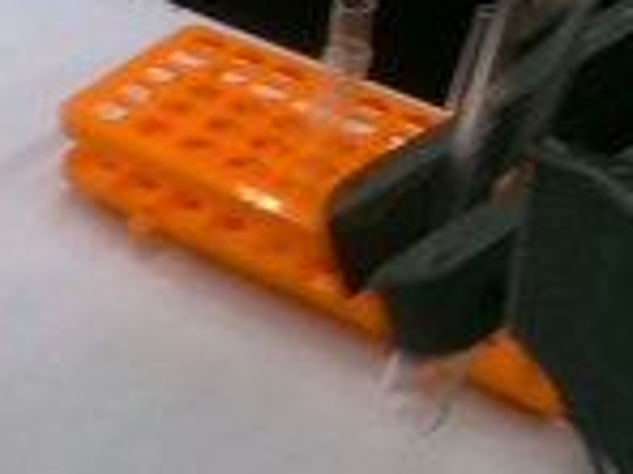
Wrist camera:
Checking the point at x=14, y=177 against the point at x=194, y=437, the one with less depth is the point at x=194, y=437.
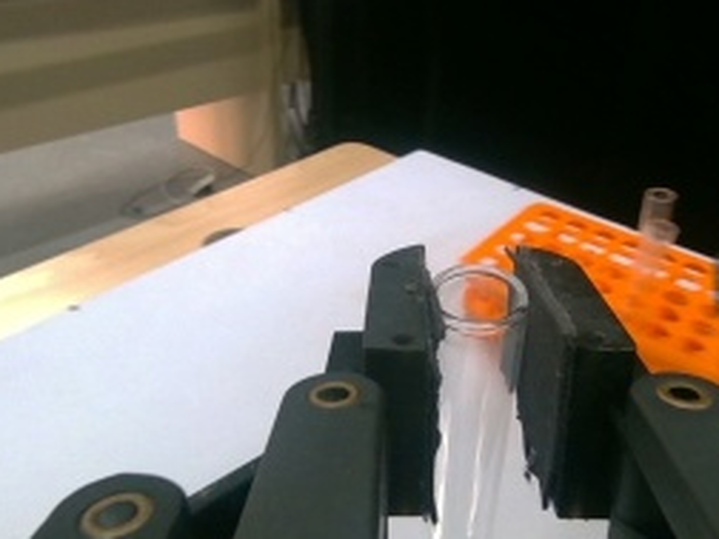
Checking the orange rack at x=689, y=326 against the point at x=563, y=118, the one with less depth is the orange rack at x=689, y=326.
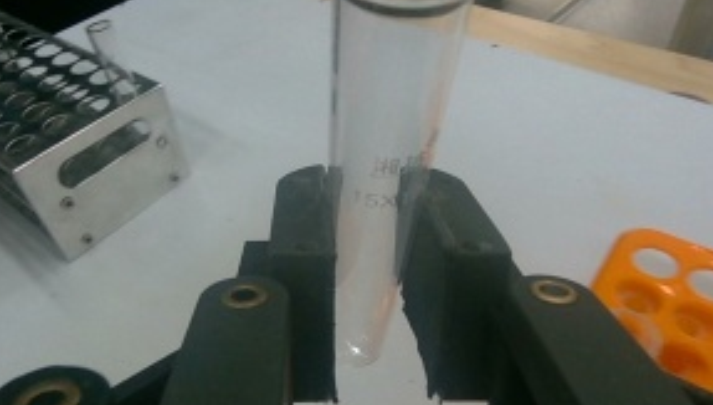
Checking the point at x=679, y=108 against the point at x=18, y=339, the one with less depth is the point at x=18, y=339.
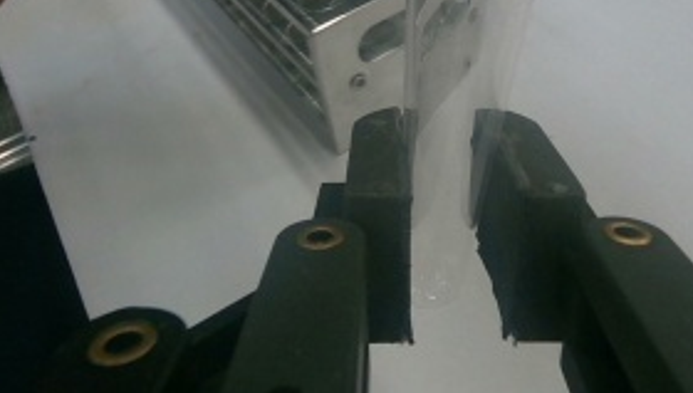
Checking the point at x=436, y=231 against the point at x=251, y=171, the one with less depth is the point at x=436, y=231.
